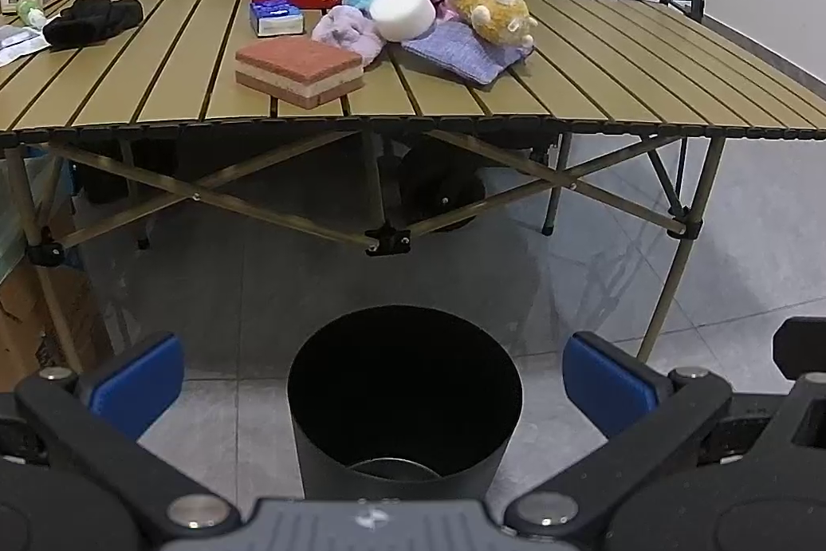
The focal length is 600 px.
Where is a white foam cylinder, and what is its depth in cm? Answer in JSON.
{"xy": [402, 10], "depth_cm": 56.4}
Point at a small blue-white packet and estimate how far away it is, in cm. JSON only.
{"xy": [278, 17], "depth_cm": 66.0}
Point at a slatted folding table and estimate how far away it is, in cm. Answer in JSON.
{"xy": [659, 80], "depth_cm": 62.4}
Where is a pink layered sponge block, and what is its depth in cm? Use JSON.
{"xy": [300, 72], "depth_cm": 49.0}
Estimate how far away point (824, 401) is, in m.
0.074
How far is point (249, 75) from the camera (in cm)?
52.9
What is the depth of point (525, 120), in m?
0.504
